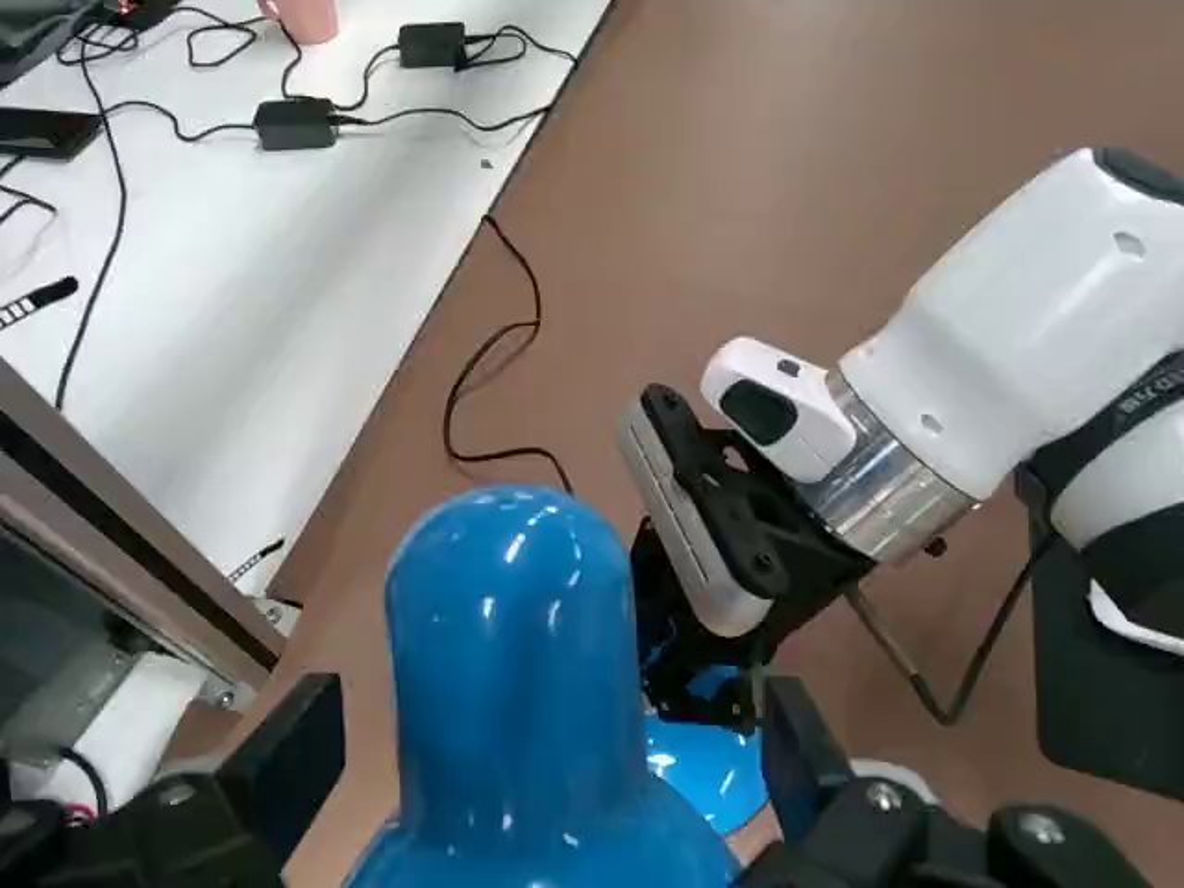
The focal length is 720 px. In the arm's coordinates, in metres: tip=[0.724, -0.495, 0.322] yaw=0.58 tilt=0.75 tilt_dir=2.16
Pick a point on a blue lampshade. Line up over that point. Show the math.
Blue lampshade: pixel (518, 648)
Where the gripper would land: (557, 686)
Error right in the image ≈ -0.006 m
Error up in the image ≈ -0.001 m
Image right, in the arm's axes = (cos(yaw), sin(yaw)) = (cos(0.58), sin(0.58)) = (0.836, 0.548)
Image up, in the arm's axes = (-sin(yaw), cos(yaw)) = (-0.548, 0.836)
Move = error right × image right + error up × image up = -0.006 × (0.836, 0.548) + (-0.001) × (-0.548, 0.836) = (-0.004, -0.004) m
Goal = tip + move = (0.724, -0.495) + (-0.004, -0.004) = (0.720, -0.499) m
Distance to move = √((-0.004)² + (-0.004)²) = 0.006 m
Lined up already (within 0.02 m)? 0.006 < 0.02, so yes
